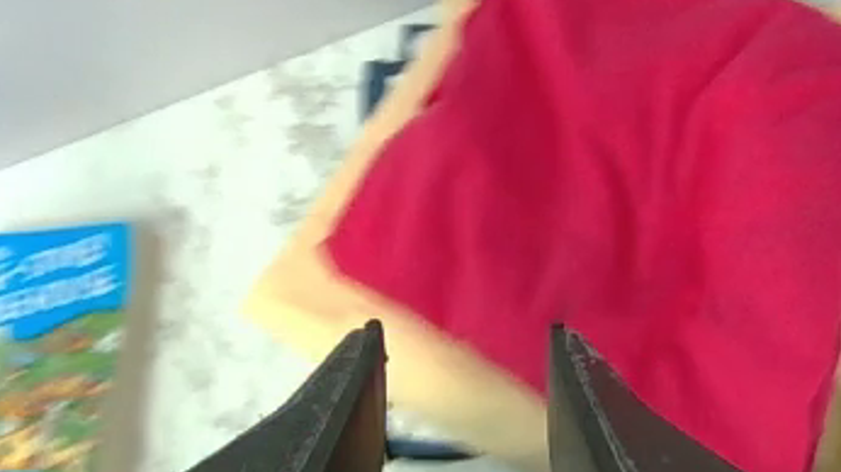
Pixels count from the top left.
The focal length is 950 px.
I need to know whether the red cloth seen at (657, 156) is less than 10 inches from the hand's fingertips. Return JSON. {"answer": true}
